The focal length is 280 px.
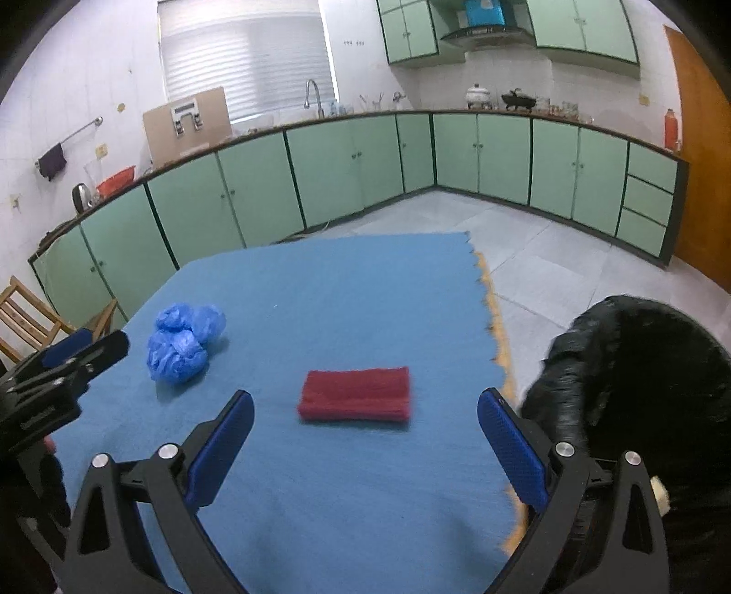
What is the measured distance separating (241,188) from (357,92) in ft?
5.161

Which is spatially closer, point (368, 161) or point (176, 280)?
point (176, 280)

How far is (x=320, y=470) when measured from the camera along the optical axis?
16.4 centimetres

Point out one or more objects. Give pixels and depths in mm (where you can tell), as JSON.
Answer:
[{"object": "black-lined round trash bin", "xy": [648, 379]}, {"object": "blue foam mat", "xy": [346, 301], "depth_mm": 309}]

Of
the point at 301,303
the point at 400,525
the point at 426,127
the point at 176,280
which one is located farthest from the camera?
the point at 426,127

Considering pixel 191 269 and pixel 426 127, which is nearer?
pixel 191 269

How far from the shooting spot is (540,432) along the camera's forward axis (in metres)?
0.072

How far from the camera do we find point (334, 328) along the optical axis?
0.276 m

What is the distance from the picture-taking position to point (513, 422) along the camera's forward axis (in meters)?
0.080

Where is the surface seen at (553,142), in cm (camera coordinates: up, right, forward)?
(115.0, 128.1, 134.8)

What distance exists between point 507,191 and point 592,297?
49.78 inches

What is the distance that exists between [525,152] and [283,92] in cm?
191.4

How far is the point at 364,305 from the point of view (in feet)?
0.976

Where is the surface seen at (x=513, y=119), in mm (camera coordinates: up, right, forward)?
(1389, 1068, 1474)

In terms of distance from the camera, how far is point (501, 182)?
1874 millimetres

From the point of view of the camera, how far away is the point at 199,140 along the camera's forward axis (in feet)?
4.102

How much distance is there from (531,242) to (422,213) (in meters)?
0.825

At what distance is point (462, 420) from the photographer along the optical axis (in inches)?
7.00
